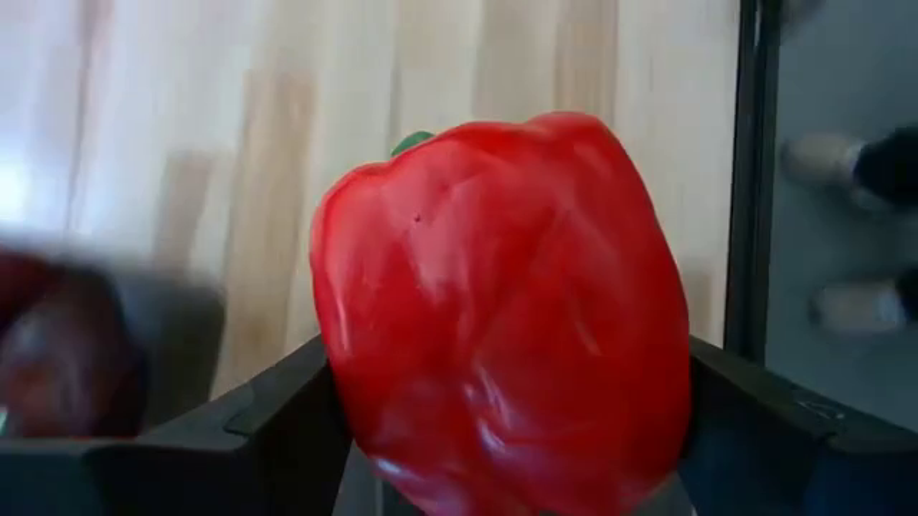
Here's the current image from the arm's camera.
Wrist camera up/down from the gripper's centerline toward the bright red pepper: up
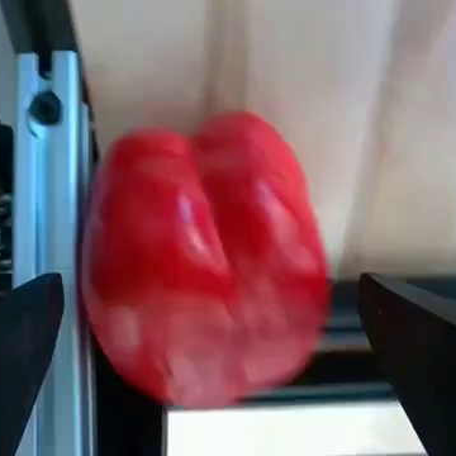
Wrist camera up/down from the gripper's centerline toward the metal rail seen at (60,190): up
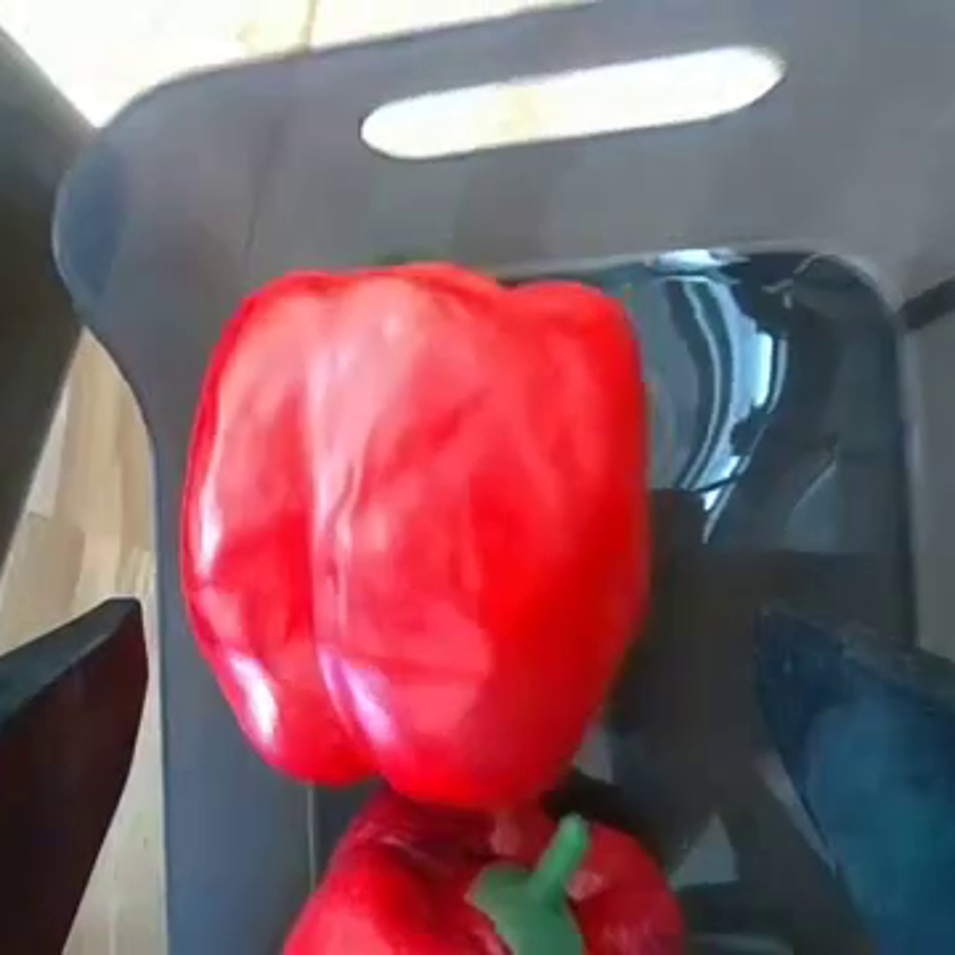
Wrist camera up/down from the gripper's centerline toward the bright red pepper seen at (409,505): up
